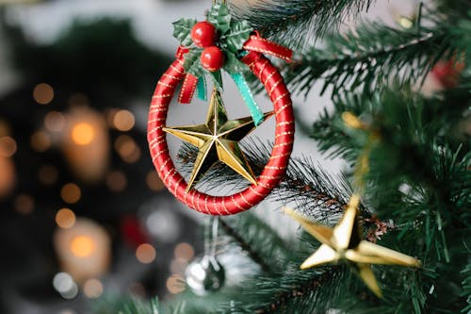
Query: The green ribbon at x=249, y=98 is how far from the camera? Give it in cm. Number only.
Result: 45.8
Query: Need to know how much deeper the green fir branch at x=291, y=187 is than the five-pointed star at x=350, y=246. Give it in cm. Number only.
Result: 7.3
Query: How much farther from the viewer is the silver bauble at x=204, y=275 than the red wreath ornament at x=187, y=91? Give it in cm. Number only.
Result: 13.0
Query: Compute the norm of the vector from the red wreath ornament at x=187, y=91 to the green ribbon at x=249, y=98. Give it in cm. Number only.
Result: 4.1
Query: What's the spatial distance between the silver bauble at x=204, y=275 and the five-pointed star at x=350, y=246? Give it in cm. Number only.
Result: 22.8
